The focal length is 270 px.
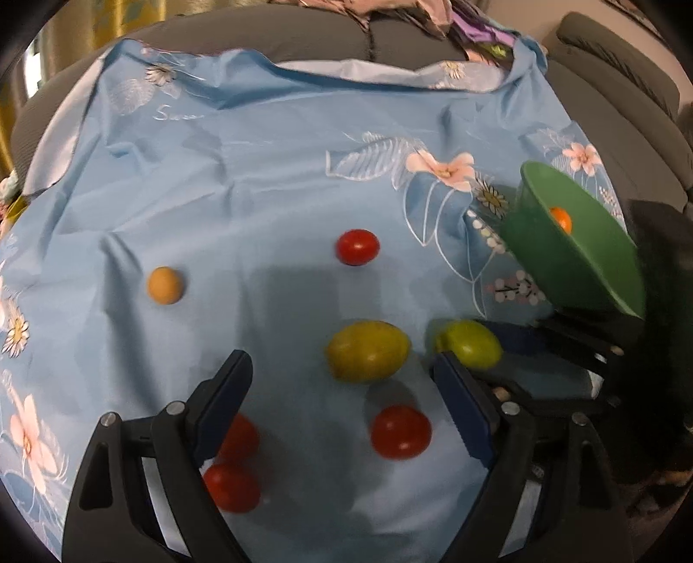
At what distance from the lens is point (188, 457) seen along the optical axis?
48 millimetres

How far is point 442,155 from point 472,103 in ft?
0.845

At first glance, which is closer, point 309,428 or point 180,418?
point 180,418

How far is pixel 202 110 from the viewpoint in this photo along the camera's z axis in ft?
1.027

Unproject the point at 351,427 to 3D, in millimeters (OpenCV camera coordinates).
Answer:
(2, 80, 131)

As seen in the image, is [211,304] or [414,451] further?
[211,304]

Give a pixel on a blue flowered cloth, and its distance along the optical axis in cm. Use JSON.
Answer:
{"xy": [259, 182], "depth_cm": 19.0}

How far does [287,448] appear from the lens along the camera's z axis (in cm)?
12.0

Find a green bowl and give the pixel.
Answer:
[576, 259]

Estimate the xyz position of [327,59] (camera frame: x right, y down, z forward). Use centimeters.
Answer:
(-3.7, -40.6, 35.6)

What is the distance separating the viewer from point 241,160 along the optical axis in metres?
0.222

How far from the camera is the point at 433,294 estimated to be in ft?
0.611

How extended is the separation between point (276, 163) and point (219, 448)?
205mm

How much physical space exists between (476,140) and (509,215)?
0.260 m

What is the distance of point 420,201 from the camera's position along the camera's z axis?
0.706 ft

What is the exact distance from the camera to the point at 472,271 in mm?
190

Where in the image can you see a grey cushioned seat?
[346,47]

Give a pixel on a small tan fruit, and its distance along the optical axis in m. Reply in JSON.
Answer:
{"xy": [164, 285], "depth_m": 0.141}

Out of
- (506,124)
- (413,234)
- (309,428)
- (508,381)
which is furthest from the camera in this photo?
(506,124)

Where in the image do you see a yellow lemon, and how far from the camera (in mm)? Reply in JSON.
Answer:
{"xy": [368, 355], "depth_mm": 128}

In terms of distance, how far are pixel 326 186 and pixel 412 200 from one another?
76 millimetres

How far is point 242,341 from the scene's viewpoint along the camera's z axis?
15.0 cm
